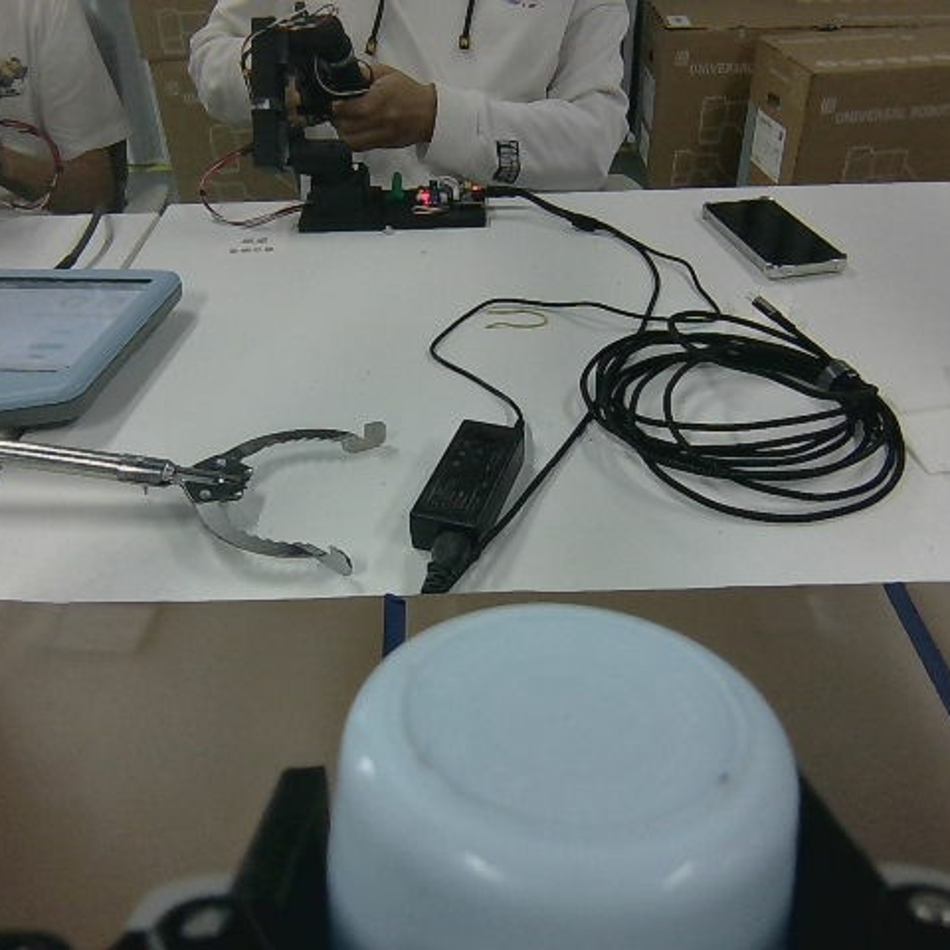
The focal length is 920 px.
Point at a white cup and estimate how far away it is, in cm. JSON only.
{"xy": [565, 780], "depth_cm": 11.3}
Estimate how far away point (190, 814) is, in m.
0.36
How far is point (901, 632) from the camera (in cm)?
41.7
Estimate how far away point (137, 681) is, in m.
0.41
